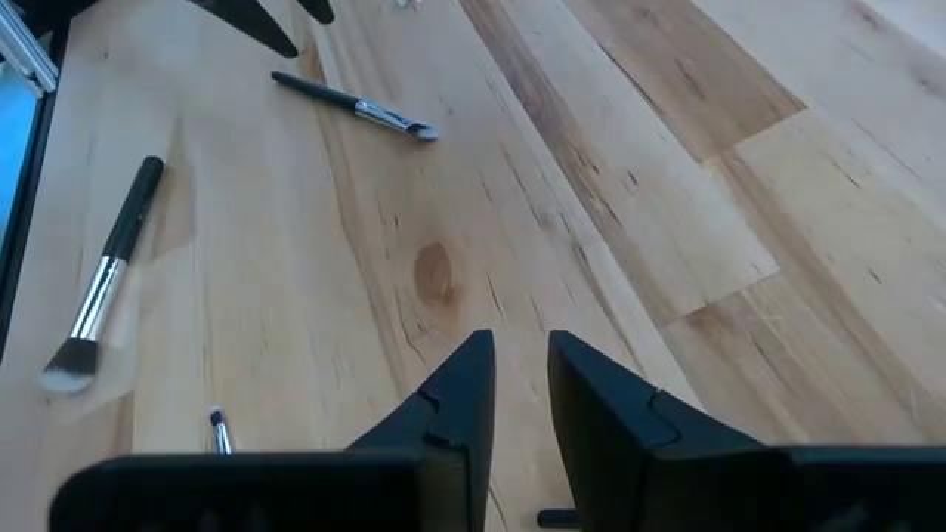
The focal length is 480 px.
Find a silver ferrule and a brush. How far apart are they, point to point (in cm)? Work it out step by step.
Silver ferrule: at (107, 280), depth ≈ 25.4 cm
Brush: at (67, 377), depth ≈ 22.7 cm
Gap across the image ≈ 4.6 cm
Depth gap = 25.4 - 22.7 = 2.7 cm
Straight-line distance = √(gap across the image² + depth gap²) = √(4.6² + 2.7²) = 5.3 cm
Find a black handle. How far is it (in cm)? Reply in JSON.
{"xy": [123, 238], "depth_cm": 26.4}
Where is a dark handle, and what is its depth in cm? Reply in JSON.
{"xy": [306, 87], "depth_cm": 27.3}
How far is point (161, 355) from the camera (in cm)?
22.6
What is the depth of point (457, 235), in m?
0.200
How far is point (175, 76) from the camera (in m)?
0.337
